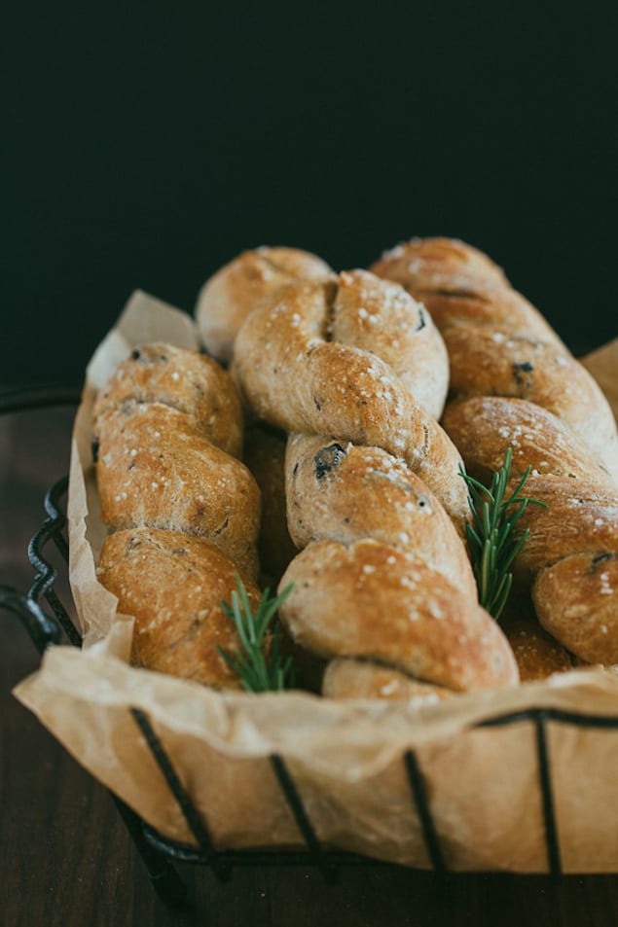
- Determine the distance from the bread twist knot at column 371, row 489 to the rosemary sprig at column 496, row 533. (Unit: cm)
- about 4.3 centimeters
